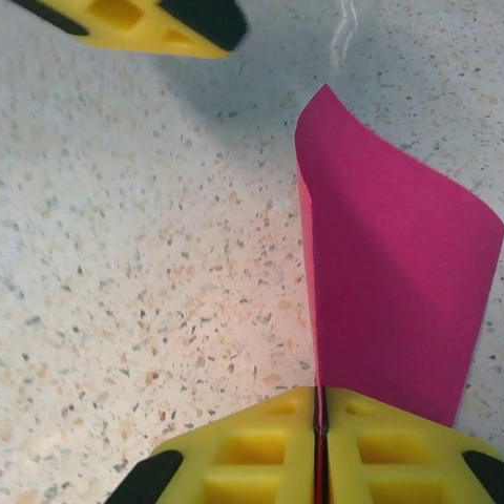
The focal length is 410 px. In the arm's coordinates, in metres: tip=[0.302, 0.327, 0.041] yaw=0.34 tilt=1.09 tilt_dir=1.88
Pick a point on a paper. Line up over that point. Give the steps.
Paper: at (397, 284)
Where the gripper would land: (314, 441)
Offset right in the image ~ 0.030 m
Offset up in the image ~ 0.052 m
Image right, in the arm's axes = (cos(yaw), sin(yaw)) = (cos(0.34), sin(0.34)) = (0.943, 0.333)
Image up, in the arm's axes = (-sin(yaw), cos(yaw)) = (-0.333, 0.943)
Move = offset right * image right + offset up * image up = 0.030 * (0.943, 0.333) + 0.052 * (-0.333, 0.943) = (0.011, 0.059) m
New position = tip + move = (0.302, 0.327) + (0.011, 0.059) = (0.313, 0.386) m
Length of the move = sqrt(0.011**2 + 0.059**2) = 0.060 m
Lined up before the move (within 0.02 m)? 0.060 >= 0.02, so no
